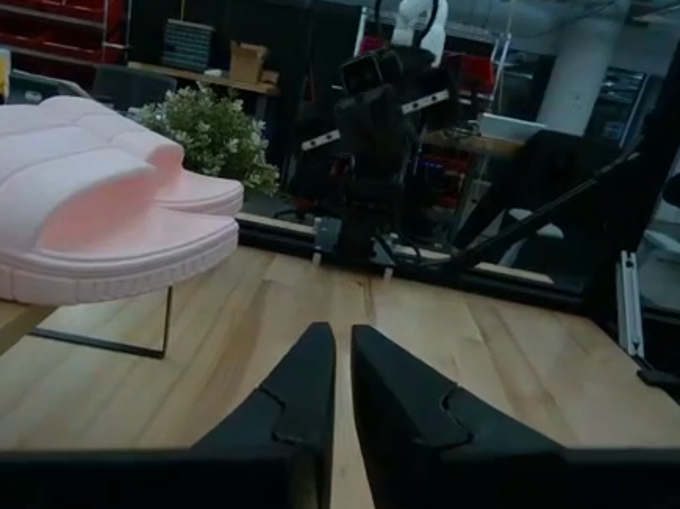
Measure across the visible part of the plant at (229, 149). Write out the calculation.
Physical span ≈ 17.5 cm
Edge pixels: (168, 92), (274, 191)
Span in the image = √((274 - 168)² + (191 - 92)²) = 145 px
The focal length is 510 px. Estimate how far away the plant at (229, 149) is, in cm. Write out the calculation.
Depth = focal length × physical span / span in the image = 510 × 17.5 / 145 = 61.6 cm
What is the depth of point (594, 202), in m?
0.723
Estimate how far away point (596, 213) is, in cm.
74.0
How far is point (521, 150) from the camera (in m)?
2.335
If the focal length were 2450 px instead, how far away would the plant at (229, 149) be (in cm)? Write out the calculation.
Depth = focal length × physical span / span in the image = 2450 × 17.5 / 145 = 295.7 cm
